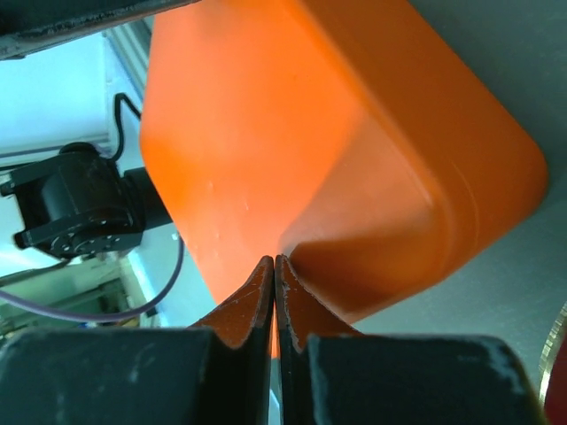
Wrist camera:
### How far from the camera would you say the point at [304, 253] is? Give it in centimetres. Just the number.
13.9

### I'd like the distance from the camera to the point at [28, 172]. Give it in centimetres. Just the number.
27.8

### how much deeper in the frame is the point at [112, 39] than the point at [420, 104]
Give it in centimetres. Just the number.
37.4

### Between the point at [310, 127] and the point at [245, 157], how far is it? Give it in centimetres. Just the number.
4.5

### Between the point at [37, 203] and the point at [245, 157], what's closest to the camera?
point at [245, 157]

